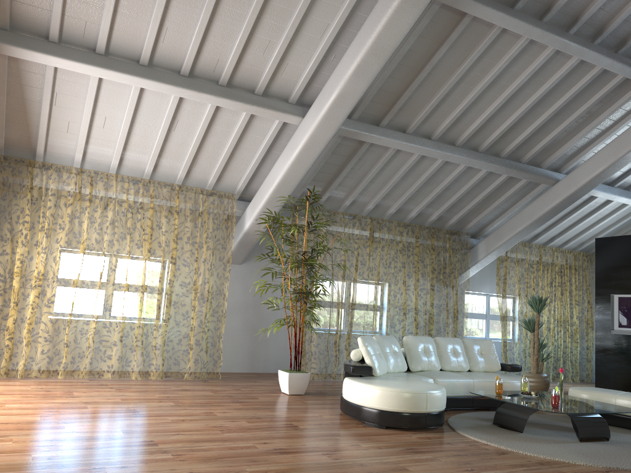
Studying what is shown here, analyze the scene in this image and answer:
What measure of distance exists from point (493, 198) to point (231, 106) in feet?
16.3

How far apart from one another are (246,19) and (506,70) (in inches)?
127

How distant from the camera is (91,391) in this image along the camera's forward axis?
582 cm

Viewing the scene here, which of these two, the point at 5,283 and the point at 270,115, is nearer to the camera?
the point at 270,115

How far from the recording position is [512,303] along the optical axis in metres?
15.7

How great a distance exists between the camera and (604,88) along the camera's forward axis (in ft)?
23.3

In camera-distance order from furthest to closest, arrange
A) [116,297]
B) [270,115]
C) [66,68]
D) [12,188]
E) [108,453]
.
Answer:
[12,188] → [116,297] → [270,115] → [66,68] → [108,453]

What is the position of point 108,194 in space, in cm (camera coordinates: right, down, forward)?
(-520, -106, 1371)

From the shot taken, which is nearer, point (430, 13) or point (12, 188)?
point (430, 13)

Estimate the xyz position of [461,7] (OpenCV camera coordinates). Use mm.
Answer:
(1444, -2269, 5416)

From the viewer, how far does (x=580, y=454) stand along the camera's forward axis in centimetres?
440

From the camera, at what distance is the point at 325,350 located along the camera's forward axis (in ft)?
39.2

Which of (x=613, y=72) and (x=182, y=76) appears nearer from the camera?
(x=182, y=76)

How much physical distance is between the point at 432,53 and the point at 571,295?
44.8 feet

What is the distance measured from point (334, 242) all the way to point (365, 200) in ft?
15.6

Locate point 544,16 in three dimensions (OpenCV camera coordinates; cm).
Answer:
(248, -239, 592)

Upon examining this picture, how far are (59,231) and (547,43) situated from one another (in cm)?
1205

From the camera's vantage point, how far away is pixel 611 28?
6185 millimetres

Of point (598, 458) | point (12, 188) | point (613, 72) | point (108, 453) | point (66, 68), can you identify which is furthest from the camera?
point (12, 188)

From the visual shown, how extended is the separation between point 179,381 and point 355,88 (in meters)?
4.23

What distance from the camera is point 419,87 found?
6625 mm

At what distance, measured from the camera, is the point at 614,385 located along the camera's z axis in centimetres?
883

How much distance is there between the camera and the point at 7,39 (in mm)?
5078
